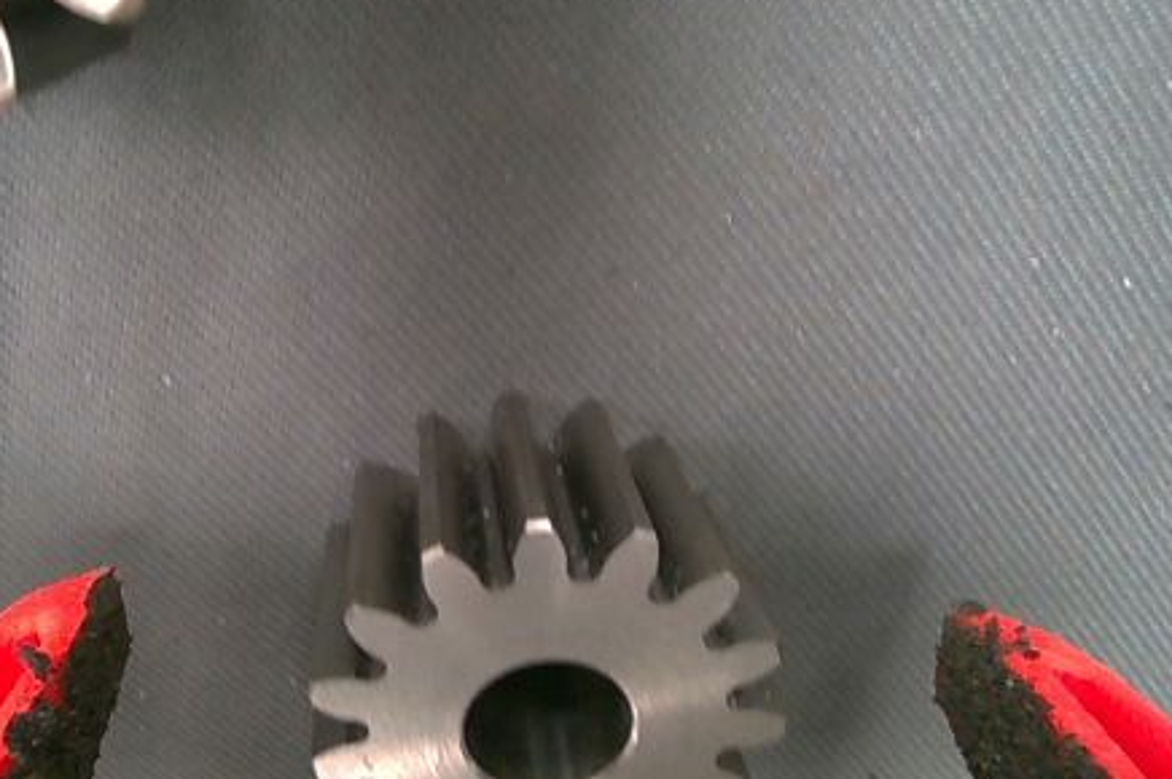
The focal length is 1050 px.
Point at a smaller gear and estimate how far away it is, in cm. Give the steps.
Location: (547, 656)
Endpoints: (321, 653), (770, 635)
Apparent size = sqrt((770 - 321)^2 + (653 - 635)^2) = 449 px
Real size ≈ 3.9 cm
Depth = focal length * real size / apparent size = 1050 * 3.9 / 449 = 9.1 cm
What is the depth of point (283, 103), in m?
0.09
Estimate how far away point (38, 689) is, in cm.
7.9
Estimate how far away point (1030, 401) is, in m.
0.11
